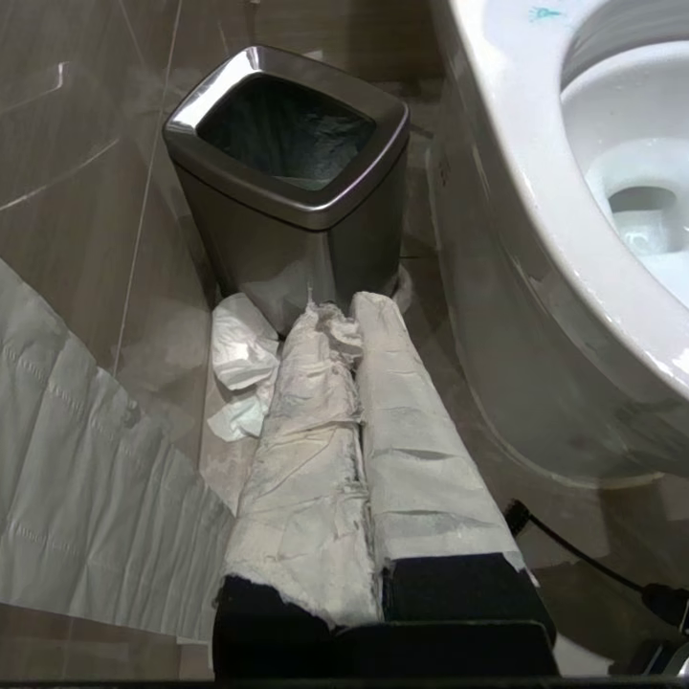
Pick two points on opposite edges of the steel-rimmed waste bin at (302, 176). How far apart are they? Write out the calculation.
True span: about 24.2 cm
Edges: (194, 216), (408, 137)
Span in the image = sqrt((408 - 194)^2 + (216 - 137)^2) = 228 px
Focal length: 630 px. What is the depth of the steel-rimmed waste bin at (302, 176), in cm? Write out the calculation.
Distance = focal length * true span / span in the image = 630 * 24.2 / 228 = 66.9 cm
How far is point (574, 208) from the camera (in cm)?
39.7
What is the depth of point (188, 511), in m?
0.412
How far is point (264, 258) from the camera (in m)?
0.692
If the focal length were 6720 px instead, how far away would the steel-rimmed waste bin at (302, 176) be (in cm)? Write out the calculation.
Distance = focal length * true span / span in the image = 6720 * 24.2 / 228 = 713.3 cm
